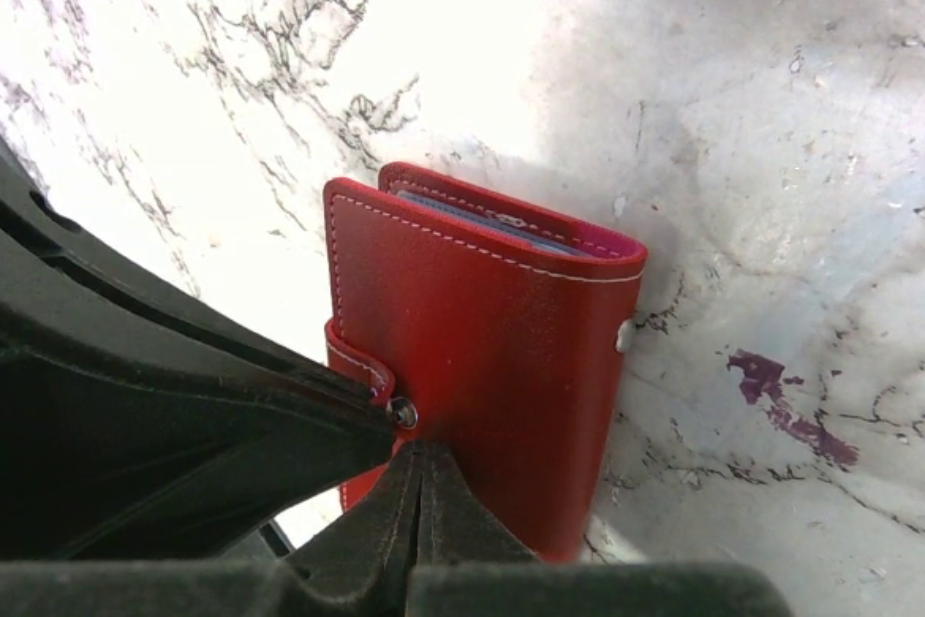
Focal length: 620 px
* **sideways move to the red card holder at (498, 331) (inches):** 0.6 right
* **camera depth of the red card holder (inches):** 4.7
